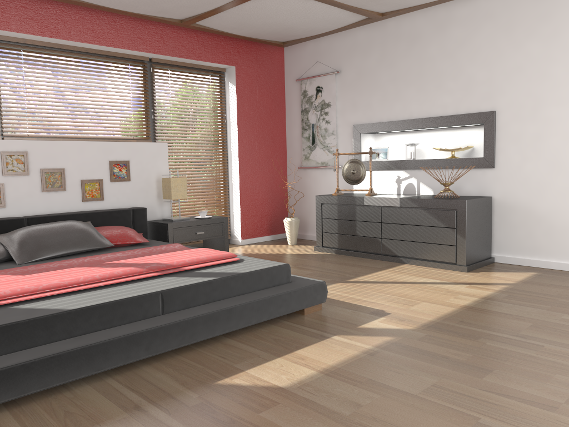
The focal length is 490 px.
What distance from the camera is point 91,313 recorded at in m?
2.25

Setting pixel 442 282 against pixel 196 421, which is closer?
pixel 196 421

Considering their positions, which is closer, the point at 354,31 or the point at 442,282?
the point at 442,282

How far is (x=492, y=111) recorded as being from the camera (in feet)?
14.5

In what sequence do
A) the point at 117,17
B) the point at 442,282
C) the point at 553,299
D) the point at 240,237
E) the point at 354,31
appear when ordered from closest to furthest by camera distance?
the point at 553,299 → the point at 442,282 → the point at 117,17 → the point at 354,31 → the point at 240,237

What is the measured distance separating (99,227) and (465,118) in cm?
342

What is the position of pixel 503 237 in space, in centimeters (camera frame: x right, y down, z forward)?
(198, 21, 446)

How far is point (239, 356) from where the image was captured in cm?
241

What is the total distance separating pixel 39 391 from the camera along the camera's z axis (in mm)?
2083

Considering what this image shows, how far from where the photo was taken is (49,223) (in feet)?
12.2

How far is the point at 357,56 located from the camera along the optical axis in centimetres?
545

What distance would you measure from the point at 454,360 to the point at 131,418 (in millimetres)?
1445

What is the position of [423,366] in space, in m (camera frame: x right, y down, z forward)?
(0.63, 0.69, 2.24)

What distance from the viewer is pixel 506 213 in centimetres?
442

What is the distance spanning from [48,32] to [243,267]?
2929 millimetres

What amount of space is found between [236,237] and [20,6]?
10.5 feet

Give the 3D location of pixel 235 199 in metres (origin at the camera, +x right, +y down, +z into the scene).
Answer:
(-0.59, -0.17, 5.95)

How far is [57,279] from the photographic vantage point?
2583 millimetres

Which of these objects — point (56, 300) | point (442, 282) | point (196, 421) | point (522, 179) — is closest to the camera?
point (196, 421)

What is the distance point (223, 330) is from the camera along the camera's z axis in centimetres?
259

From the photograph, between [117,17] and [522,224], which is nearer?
[522,224]

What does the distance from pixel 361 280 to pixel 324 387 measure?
76.8 inches

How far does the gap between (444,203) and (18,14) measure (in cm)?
394
